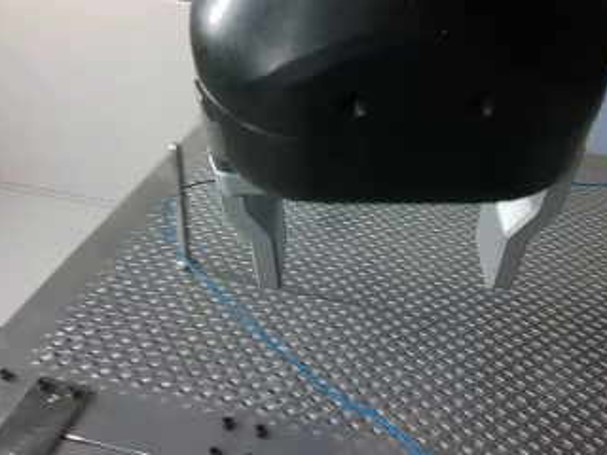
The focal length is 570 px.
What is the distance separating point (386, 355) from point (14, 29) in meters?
1.552

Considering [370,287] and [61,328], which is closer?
[61,328]

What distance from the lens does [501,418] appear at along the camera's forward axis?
521 mm

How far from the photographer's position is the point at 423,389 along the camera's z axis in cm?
54.8

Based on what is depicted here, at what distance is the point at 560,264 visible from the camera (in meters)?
0.713

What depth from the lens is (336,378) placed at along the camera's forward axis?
1.815ft

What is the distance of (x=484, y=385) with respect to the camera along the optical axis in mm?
553

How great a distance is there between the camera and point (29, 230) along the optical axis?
1.848 metres

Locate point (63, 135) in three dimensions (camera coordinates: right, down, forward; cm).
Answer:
(-73.4, -28.1, 184.0)

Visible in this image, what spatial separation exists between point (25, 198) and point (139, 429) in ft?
5.574

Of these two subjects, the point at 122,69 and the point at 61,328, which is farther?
the point at 122,69

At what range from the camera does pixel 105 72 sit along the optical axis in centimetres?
167.5

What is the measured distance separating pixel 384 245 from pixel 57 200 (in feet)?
5.128

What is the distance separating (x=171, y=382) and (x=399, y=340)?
23.0cm

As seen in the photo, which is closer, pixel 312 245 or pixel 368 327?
pixel 368 327

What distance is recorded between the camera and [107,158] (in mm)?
1853

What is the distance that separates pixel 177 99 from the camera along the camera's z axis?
1667 mm

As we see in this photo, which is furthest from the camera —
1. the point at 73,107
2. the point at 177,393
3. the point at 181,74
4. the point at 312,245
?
the point at 73,107

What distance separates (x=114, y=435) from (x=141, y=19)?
51.39 inches

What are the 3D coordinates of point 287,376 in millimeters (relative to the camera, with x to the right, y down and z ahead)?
(-15, 143, 552)

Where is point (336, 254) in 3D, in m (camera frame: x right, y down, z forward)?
(0.041, 0.034, 0.710)

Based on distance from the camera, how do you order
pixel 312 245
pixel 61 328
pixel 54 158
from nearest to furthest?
pixel 61 328 → pixel 312 245 → pixel 54 158

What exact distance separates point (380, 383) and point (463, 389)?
0.267ft
